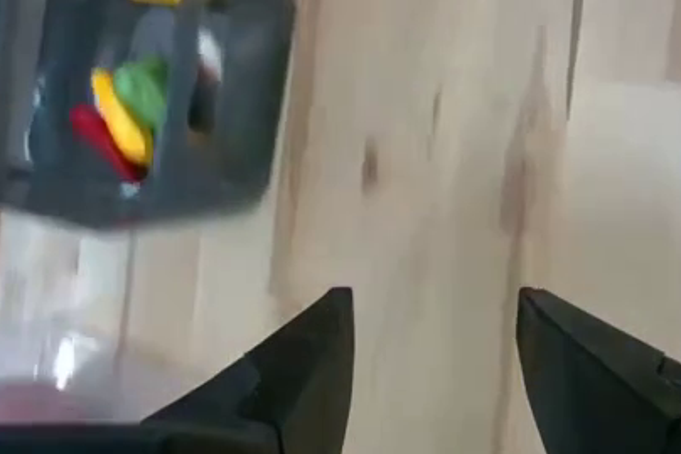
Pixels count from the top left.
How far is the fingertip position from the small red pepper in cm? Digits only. 26.4
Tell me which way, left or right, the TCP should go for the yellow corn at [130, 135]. left
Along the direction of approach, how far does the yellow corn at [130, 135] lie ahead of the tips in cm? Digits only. 17.8
